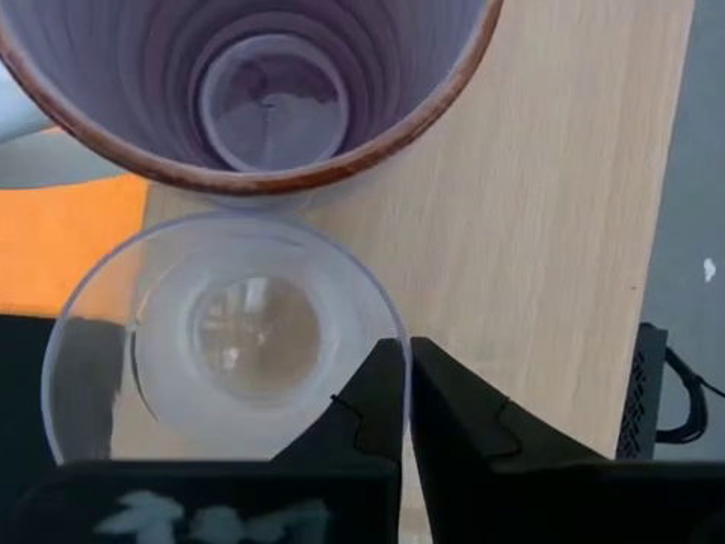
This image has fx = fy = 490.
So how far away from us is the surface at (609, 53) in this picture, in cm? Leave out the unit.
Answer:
19.5
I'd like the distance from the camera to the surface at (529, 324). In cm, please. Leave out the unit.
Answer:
19.4
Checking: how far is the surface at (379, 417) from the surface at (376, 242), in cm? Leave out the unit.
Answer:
12.1
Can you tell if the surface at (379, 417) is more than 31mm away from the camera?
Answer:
yes
